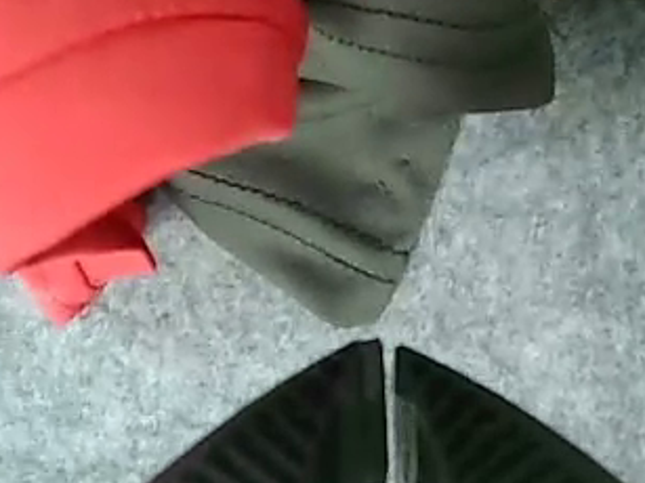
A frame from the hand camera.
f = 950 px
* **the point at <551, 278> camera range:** 177 millimeters
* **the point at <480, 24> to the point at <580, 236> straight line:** 61 millimeters
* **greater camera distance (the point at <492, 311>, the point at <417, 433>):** the point at <492, 311>
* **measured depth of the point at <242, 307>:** 201 millimeters
